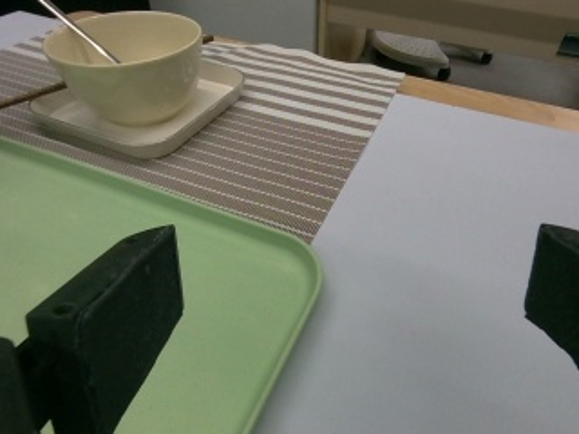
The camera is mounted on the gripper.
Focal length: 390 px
Along the viewing direction, how far away is the spot at (236, 226)? In mm, please. Just the number.

256

Is it the spot at (322, 85) or the spot at (565, 263) that's farther from the camera?

spot at (322, 85)

Give an estimate of the distance between the spot at (143, 47) and the spot at (476, 252). In mm, please. Just the number.

343

Tell me the distance between the camera and the spot at (321, 51). In mm, please. Just the number.

1476

